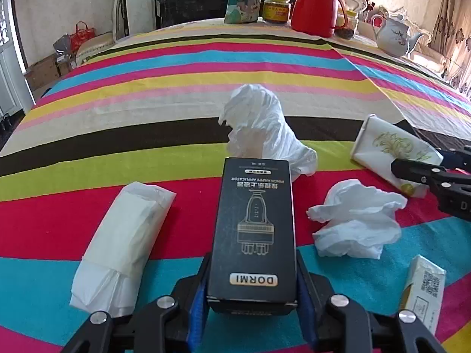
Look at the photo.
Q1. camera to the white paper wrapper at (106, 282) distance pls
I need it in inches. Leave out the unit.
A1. 3.9

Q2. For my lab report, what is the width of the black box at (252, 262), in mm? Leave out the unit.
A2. 37

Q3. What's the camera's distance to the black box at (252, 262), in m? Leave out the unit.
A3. 0.099

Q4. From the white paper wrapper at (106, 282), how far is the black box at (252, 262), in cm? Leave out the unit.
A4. 7.8

